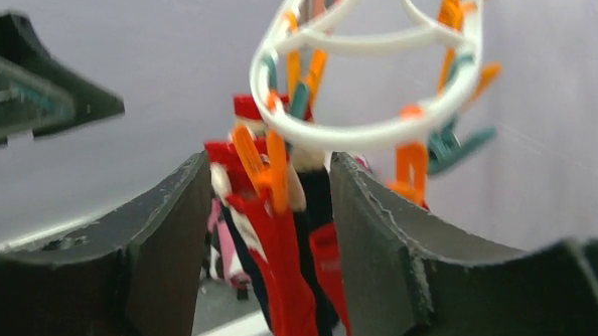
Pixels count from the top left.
1. Compute the distance along the gripper's forward axis from the finger tips to the orange clip @ (411,154).
42 millimeters more.
2. is the orange clip @ (411,154) more right than the gripper fingers
(Y/N)
Y
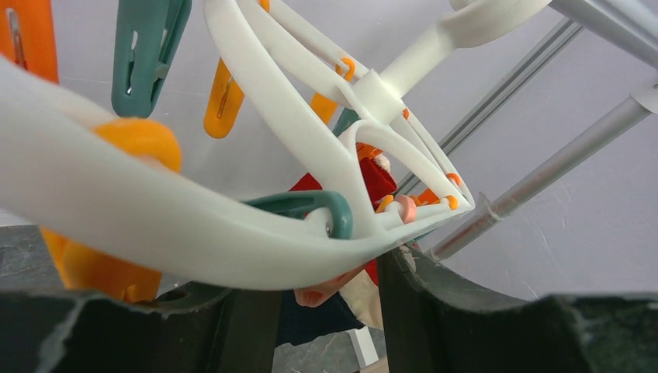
3. Compute the distance along the gripper's forward axis from the finger tips to the orange clip @ (28,50).
23 millimeters more.
4. is the orange clip @ (28,50) more right than the gripper fingers
(Y/N)
N
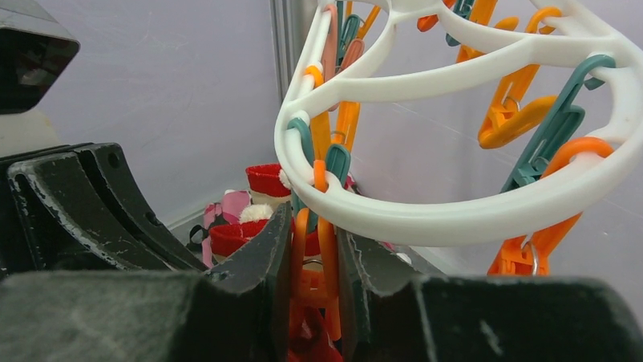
5. Compute the distance along the gripper's forward axis from the finger tips to the orange clip @ (509,121).
28 millimeters more.
6. is the teal clip @ (560,123) more right than the gripper fingers
(Y/N)
Y
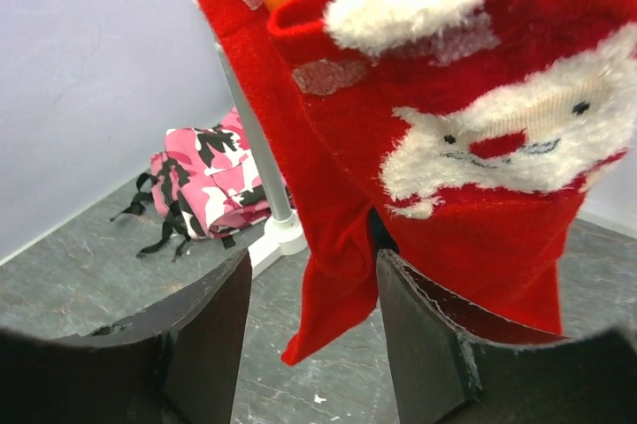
7. is the red sock @ (471,96) more right than the gripper fingers
(Y/N)
Y
